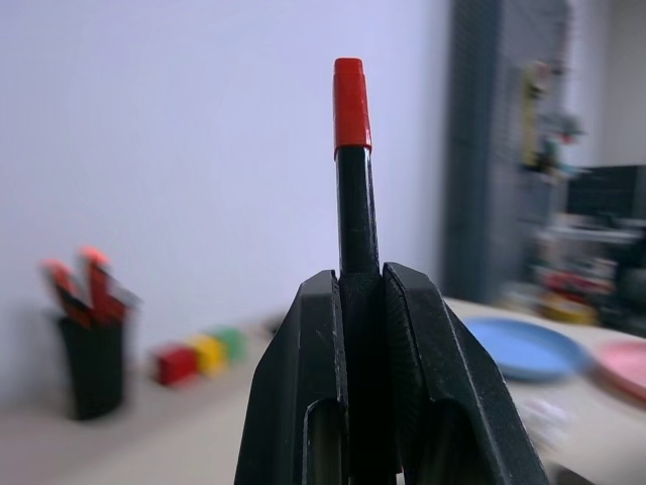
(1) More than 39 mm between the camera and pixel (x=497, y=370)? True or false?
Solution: true
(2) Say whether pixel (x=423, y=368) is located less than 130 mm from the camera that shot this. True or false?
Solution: true
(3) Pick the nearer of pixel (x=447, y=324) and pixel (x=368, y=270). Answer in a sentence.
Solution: In the depth comparison of pixel (x=447, y=324) and pixel (x=368, y=270), the closer one is pixel (x=447, y=324).
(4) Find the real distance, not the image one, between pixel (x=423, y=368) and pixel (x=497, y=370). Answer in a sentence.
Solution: The straight-line distance between pixel (x=423, y=368) and pixel (x=497, y=370) is 14 mm.
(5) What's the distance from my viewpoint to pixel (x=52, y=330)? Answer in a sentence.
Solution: Looking through the camera, pixel (x=52, y=330) is about 487 mm away.
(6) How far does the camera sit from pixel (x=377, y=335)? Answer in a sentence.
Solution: The depth of pixel (x=377, y=335) is 83 mm.
